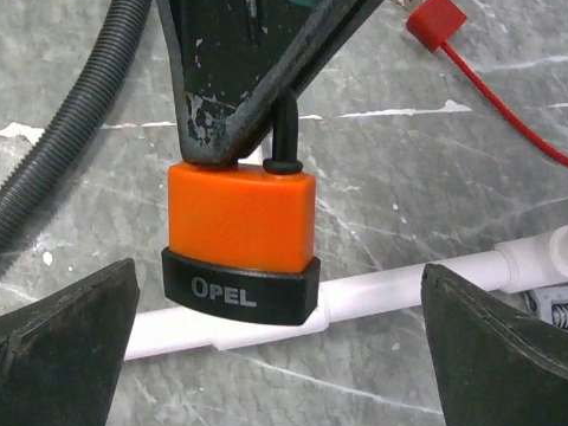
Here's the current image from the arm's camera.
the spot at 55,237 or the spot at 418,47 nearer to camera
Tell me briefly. The spot at 55,237 is closest.
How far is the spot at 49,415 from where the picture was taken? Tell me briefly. Its depth is about 4.0 in.
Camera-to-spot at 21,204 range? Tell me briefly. 12.1 in, roughly.
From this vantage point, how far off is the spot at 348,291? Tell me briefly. 12.2 in or so.
